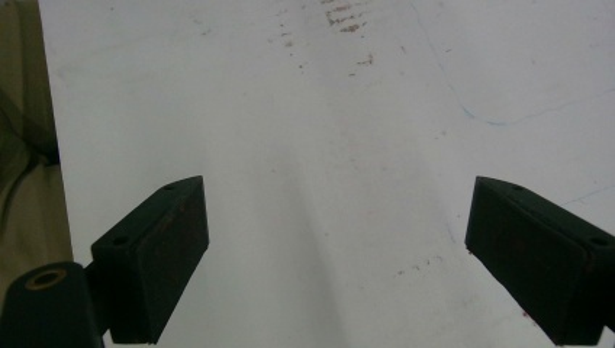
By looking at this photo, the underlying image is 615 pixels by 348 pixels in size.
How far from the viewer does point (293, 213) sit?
22.1cm

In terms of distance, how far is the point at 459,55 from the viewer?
0.265m

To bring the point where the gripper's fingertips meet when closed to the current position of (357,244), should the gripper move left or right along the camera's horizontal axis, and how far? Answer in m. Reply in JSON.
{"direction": "right", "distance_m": 0.026}

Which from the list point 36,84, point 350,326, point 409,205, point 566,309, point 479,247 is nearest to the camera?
point 566,309

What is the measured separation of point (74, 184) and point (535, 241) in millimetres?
260

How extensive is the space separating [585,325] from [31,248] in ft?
1.196

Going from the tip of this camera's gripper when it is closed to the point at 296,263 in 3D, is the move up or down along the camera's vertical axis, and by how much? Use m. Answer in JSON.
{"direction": "down", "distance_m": 0.054}

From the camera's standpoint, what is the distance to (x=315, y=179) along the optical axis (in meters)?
0.229

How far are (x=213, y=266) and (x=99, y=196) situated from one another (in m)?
0.094

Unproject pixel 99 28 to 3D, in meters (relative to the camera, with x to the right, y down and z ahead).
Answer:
(-0.167, -0.117, 0.251)

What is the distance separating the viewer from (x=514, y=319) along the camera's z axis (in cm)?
21.0

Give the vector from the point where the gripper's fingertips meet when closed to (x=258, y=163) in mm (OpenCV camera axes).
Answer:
(-44, -14, 117)

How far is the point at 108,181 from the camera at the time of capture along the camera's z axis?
0.721ft

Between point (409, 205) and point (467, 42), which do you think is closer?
point (409, 205)

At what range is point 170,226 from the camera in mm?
74

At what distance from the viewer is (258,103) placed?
0.242 m

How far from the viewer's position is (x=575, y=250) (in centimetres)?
6.3

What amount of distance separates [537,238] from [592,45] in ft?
1.023

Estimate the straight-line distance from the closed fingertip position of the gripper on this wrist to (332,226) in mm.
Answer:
113

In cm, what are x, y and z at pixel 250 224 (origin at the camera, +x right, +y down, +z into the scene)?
(-3.9, 3.5, 21.8)

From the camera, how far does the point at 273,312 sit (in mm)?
203

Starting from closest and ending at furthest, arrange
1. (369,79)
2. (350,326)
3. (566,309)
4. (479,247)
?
1. (566,309)
2. (479,247)
3. (350,326)
4. (369,79)

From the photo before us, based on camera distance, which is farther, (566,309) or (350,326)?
(350,326)

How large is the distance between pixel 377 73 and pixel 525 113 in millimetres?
125

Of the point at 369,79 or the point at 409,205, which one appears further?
the point at 369,79

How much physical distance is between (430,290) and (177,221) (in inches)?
7.48

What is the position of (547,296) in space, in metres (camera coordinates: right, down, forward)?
(0.054, 0.028, 0.070)
